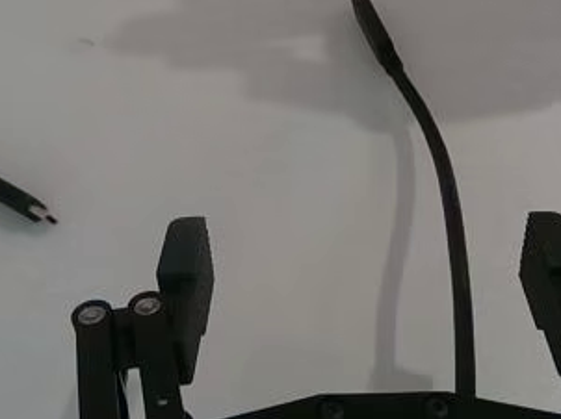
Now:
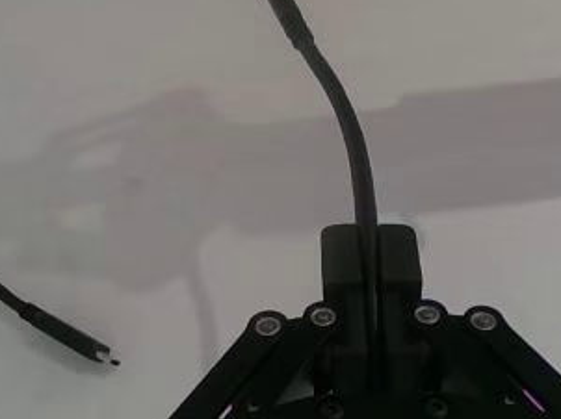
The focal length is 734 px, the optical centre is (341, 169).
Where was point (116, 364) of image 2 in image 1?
[52, 221]
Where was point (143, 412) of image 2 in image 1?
[86, 285]
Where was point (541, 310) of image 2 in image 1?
[540, 191]
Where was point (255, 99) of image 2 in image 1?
out of view
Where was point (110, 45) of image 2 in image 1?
out of view
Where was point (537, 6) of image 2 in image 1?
out of view
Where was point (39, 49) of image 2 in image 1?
out of view
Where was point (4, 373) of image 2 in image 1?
out of view
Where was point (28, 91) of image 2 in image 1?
out of view
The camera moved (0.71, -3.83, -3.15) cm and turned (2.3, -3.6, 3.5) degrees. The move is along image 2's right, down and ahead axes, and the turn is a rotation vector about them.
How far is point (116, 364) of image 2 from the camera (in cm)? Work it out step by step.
In image 1: (52, 221)
Lens distortion: small
With the camera's turn undone = (52, 221) rotated by (-2.3, 3.6, -3.5) degrees = (107, 265)
Shift in y = 265 - 364 = -99 px
Pixels from centre = 265 - 169 = 96 px
Depth = (focal length * move down - pixels from centre * move ahead) / shift = (734 * (-3.83) - 96 * (-3.15)) / (-99) = (-2811.22 - (-302.4)) / (-99) = -2508.82 / (-99) = 25.3 cm
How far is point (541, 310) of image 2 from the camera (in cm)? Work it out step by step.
In image 1: (540, 191)
Lens distortion: small
With the camera's turn undone = (540, 191) rotated by (-2.3, 3.6, -3.5) degrees = (593, 207)
Shift in y = 207 - 310 = -103 px
Pixels from centre = 207 - 169 = 38 px
Depth = (focal length * move down - pixels from centre * move ahead) / shift = (734 * (-3.83) - 38 * (-3.15)) / (-103) = (-2811.22 - (-119.7)) / (-103) = -2691.52 / (-103) = 26.1 cm
